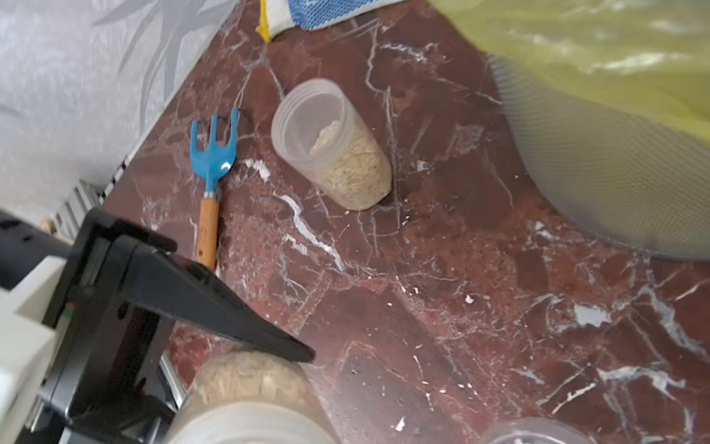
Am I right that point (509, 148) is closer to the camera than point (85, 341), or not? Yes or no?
No.
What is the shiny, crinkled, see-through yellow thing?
A plastic bag
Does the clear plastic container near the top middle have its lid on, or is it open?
It is open, with no lid on.
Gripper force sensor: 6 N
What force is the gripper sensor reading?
The gripper force sensor reads 6 N.
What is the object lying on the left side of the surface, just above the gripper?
It is a small three-pronged hand fork.
